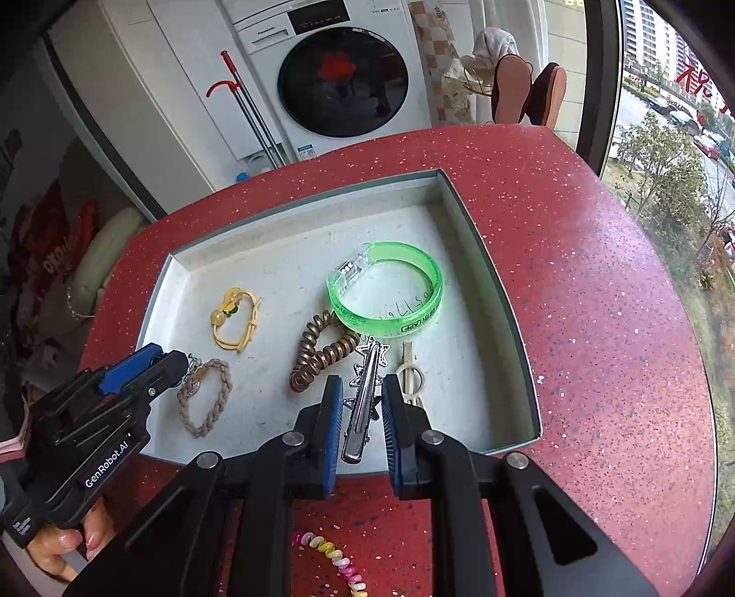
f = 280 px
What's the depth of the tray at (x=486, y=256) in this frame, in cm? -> About 15.5 cm.
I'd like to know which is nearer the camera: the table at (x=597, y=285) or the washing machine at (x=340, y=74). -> The table.
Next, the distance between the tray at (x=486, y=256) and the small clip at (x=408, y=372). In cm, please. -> About 8.3 cm.
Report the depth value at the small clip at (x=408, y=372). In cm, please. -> About 16.0 cm.
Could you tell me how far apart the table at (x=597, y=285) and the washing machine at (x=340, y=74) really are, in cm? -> About 107.2 cm.
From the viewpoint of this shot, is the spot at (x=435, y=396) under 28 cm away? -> Yes.
